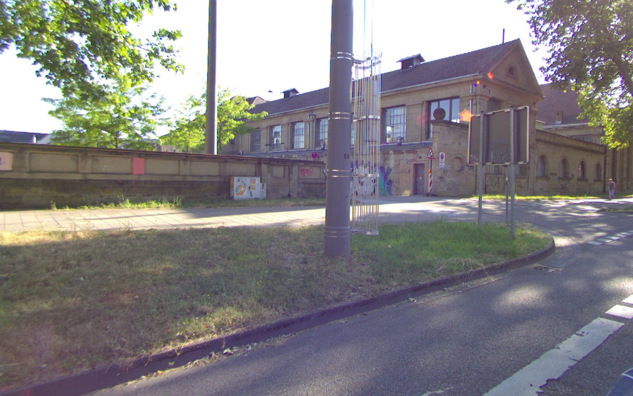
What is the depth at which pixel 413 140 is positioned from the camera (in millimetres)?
30166

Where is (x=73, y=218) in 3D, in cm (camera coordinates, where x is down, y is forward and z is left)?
(45, 915, 562)

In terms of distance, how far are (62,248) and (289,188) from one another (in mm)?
10734

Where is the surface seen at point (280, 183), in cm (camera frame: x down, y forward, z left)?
(-61, 1624, 149)

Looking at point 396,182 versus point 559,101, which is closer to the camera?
point 396,182

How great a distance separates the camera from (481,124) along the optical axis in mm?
9436

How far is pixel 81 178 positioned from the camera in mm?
11723

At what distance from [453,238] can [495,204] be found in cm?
1091

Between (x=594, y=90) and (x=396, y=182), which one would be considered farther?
(x=594, y=90)

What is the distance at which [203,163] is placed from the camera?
14.2 metres

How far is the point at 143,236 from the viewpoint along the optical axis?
7379 millimetres

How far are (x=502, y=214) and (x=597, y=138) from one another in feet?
137

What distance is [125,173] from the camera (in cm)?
1251

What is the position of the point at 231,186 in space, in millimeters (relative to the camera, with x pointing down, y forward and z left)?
(-406, 14665, 3189)

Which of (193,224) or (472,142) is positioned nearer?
(193,224)

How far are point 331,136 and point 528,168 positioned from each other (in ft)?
98.0

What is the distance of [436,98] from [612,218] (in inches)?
669

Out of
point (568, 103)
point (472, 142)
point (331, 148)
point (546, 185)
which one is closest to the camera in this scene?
point (331, 148)

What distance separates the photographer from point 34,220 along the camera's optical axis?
8.73m

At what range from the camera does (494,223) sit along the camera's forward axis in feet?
34.4

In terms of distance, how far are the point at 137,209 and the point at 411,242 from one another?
7951 mm

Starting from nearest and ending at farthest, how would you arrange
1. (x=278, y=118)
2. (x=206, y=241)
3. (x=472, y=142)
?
1. (x=206, y=241)
2. (x=472, y=142)
3. (x=278, y=118)

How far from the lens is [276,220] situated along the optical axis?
996 centimetres
